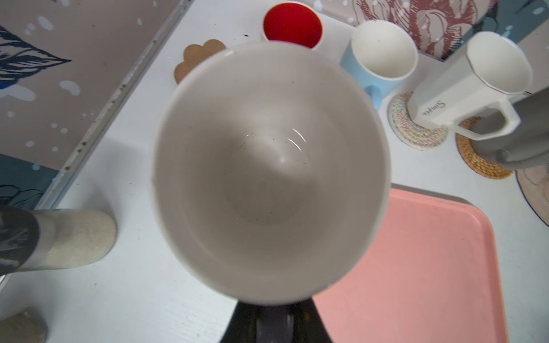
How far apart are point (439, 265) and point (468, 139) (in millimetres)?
208

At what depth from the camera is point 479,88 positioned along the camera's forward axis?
8.83 inches

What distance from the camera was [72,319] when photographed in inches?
8.90

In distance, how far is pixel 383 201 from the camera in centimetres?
7.0

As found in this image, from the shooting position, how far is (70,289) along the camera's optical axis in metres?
0.234

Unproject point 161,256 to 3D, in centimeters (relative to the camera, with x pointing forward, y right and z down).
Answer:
(25.1, -14.5, 10.8)

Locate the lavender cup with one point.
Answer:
[270, 172]

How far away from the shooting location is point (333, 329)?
0.799 ft

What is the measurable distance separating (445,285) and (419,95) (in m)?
0.259

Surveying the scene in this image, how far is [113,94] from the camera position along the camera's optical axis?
352mm

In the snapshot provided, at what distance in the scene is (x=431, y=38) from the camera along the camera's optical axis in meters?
0.390

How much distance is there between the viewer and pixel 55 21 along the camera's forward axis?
247 mm

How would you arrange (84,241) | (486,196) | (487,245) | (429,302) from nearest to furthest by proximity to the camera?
(84,241)
(429,302)
(487,245)
(486,196)

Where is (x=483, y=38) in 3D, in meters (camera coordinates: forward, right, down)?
(0.239, 0.261, -0.149)

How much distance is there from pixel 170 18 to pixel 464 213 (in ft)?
2.096

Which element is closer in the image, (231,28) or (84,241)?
(84,241)

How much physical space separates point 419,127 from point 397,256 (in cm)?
20.4

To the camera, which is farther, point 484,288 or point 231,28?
point 231,28
